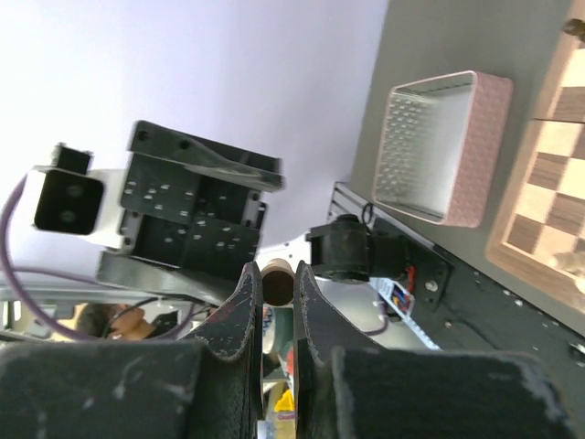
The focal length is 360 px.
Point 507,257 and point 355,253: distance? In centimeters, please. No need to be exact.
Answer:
18 cm
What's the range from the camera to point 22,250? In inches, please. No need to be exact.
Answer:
27 in
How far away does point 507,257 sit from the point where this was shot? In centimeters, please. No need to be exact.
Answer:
35 cm
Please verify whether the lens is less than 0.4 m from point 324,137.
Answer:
no
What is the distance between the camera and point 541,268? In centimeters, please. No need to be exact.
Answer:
31 cm
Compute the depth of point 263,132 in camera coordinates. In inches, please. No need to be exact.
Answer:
29 in
